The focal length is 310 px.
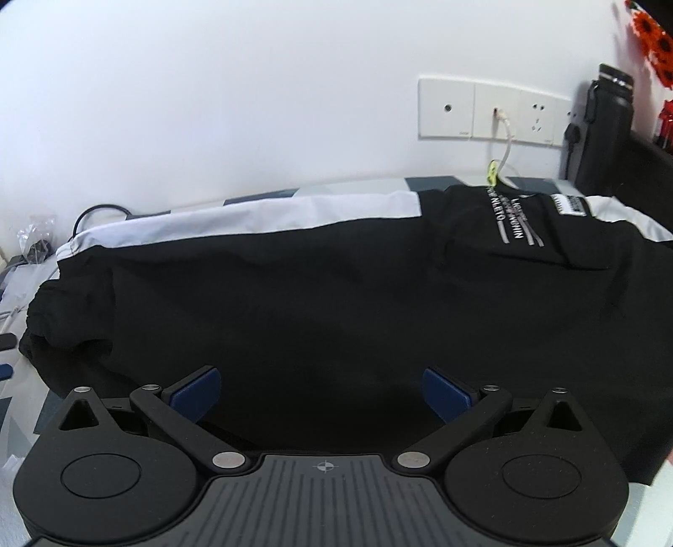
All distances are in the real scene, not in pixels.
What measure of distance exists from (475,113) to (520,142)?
0.099 meters

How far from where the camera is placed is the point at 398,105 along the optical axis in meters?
0.376

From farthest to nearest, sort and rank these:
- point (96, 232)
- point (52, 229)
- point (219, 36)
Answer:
point (52, 229) → point (96, 232) → point (219, 36)

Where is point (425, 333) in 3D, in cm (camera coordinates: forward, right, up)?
(24.5, 8.5, -3.3)

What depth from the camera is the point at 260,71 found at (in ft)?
1.109

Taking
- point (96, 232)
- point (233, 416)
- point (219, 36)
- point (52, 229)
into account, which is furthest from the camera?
point (52, 229)

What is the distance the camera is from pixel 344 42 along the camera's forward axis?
0.314 metres

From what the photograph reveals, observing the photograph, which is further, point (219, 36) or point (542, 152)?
point (542, 152)

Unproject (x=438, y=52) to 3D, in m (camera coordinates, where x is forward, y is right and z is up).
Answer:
(0.316, 0.160, 0.325)

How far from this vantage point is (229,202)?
1.507ft

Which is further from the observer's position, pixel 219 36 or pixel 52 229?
pixel 52 229

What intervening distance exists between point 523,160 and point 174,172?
0.567 meters

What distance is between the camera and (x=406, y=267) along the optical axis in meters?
0.287

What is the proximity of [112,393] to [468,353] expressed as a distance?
317 millimetres

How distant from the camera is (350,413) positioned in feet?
0.687

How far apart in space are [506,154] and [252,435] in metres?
0.522

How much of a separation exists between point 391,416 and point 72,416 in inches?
7.50

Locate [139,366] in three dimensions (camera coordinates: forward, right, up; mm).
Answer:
(255, -169, -69)

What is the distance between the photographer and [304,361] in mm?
242

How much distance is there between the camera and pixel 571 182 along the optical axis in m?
0.411

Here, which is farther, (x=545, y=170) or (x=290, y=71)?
(x=545, y=170)

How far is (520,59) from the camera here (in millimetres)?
301

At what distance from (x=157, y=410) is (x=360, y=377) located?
173 millimetres
